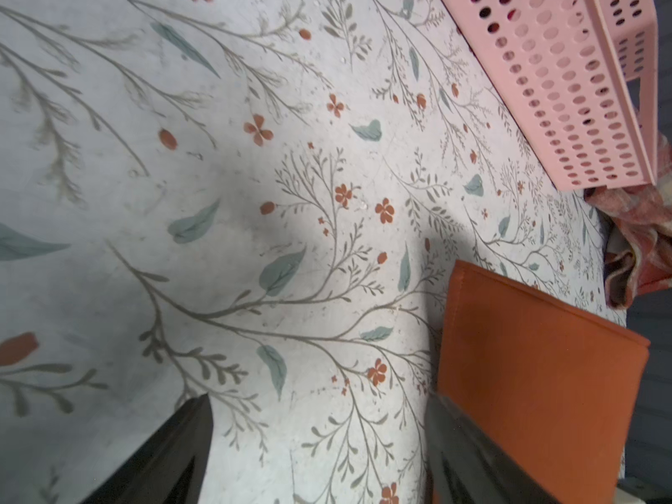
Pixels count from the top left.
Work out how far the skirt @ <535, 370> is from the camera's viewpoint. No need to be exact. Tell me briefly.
The distance from the camera to the skirt @ <535, 370> is 6 in.

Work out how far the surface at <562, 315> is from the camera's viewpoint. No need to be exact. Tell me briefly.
The distance from the camera to the surface at <562, 315> is 6 in.

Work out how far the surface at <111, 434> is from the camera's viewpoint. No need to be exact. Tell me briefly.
The distance from the camera to the surface at <111, 434> is 4 in.

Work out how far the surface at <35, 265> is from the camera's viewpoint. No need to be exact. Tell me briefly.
The distance from the camera to the surface at <35, 265> is 3 in.

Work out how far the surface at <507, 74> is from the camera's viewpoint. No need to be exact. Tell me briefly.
The distance from the camera to the surface at <507, 74> is 11 in.

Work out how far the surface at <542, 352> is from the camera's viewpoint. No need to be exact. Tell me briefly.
The distance from the camera to the surface at <542, 352> is 6 in.

